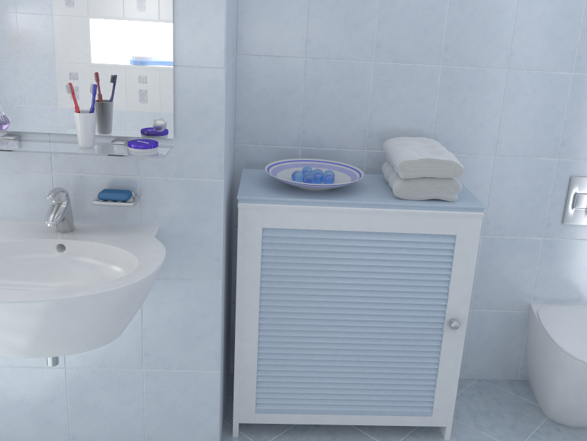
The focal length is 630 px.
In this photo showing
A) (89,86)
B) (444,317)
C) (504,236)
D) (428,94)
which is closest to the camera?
(89,86)

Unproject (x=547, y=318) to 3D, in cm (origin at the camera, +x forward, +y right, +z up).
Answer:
(251, 101, -39)

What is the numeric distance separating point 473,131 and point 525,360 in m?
1.06

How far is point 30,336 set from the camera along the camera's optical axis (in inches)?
60.9

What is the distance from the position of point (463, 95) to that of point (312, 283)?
0.92 meters

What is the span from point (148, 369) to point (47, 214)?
650mm

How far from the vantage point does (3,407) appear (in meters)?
2.17

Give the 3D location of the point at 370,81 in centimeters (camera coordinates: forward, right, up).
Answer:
(234, 29, 52)

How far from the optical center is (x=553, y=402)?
7.97ft

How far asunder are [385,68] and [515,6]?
52cm

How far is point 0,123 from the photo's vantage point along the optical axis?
1.85 m

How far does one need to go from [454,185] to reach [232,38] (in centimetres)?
87

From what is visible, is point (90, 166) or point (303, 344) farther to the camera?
point (303, 344)

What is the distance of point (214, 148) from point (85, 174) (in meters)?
0.40

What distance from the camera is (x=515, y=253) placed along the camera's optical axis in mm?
2582

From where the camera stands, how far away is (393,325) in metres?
2.22

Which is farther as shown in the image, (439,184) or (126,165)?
(439,184)

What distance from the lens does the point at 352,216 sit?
6.81 feet

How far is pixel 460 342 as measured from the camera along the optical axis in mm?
2244

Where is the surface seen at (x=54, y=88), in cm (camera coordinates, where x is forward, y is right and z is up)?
(182, -68, 38)

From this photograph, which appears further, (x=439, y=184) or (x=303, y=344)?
(x=303, y=344)

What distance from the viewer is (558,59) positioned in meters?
2.33

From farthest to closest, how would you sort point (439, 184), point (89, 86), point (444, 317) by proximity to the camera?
point (444, 317) > point (439, 184) > point (89, 86)
